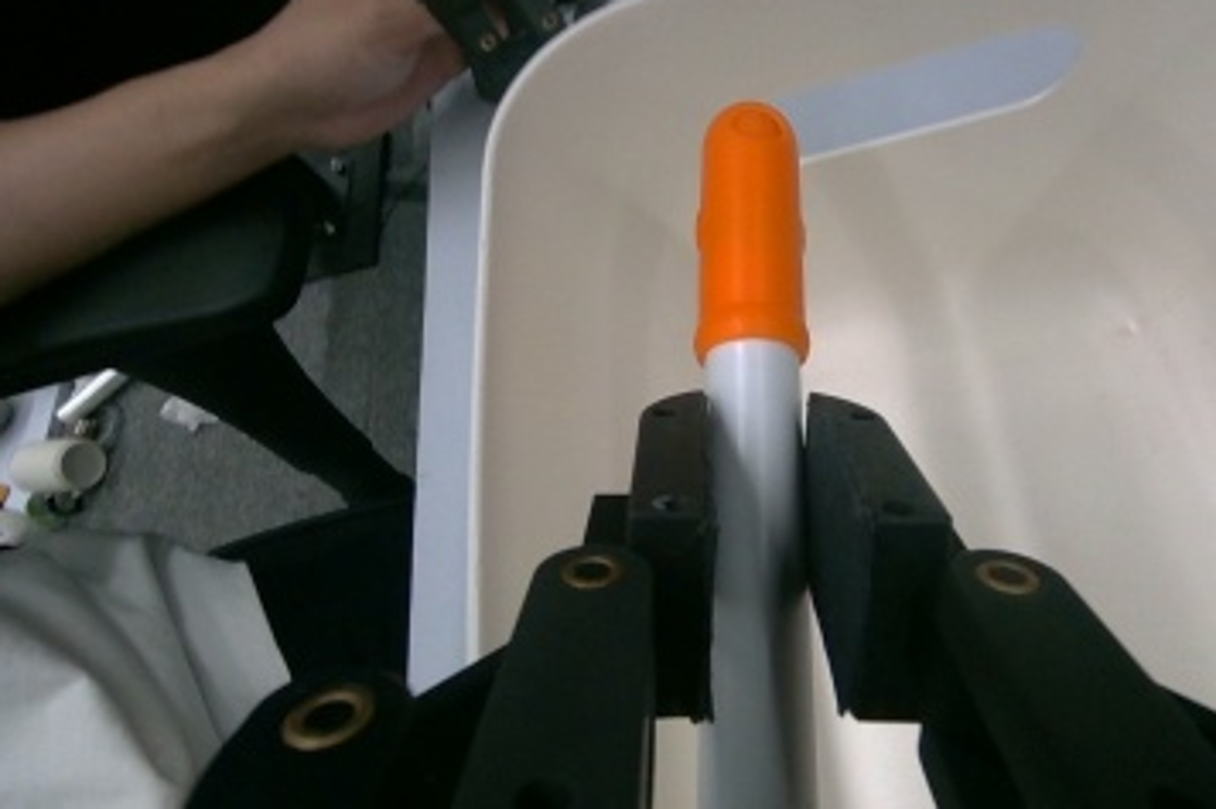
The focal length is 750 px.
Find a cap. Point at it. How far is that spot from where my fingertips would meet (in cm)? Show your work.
Where the fingertips would meet: pixel (741, 443), depth ≈ 11.2 cm
Cap: pixel (749, 230), depth ≈ 11.5 cm
Forward = object depth - fingertip depth = 11.5 - 11.2 = 0.3 cm
Right of the fingertips ≈ 0.1 cm
Down from the fingertips ≈ -3.3 cm
Distance = sqrt(forward^2 + right^2 + down^2) = sqrt(0.3^2 + 0.1^2 + (-3.3)^2) = 3.3 cm
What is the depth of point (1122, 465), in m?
0.226
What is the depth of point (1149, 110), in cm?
18.9
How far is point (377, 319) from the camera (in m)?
1.250
